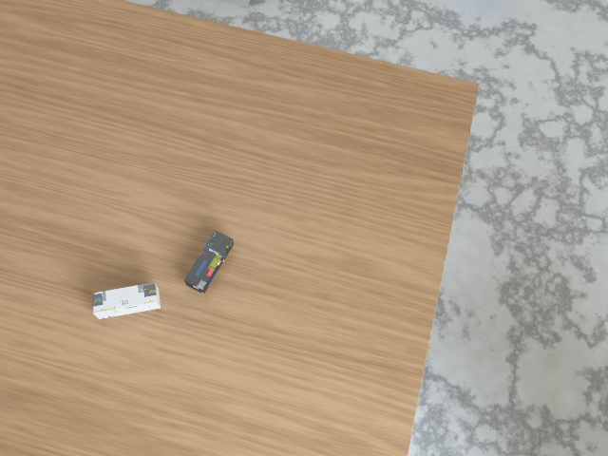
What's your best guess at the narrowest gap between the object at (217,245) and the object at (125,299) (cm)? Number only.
5.0

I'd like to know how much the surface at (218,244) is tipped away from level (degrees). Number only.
0

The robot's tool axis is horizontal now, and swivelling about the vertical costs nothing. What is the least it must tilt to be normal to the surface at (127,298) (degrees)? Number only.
90

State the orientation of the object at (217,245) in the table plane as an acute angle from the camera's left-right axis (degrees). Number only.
63

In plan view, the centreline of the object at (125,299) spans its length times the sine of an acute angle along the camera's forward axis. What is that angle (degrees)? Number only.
11

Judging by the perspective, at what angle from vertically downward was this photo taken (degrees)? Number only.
24

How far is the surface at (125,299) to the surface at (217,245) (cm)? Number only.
18.7

